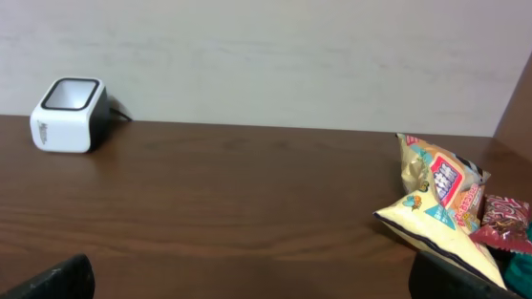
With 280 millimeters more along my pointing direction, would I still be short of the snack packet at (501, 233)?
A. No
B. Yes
A.
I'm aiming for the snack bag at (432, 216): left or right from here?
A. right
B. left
A.
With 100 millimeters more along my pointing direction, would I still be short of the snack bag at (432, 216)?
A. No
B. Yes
B.
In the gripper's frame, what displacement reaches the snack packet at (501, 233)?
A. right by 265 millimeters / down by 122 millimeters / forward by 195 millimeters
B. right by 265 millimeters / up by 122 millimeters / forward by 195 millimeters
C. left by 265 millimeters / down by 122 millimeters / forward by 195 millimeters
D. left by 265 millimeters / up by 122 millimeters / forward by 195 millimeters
A.
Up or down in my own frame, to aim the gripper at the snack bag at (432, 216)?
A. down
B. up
A.
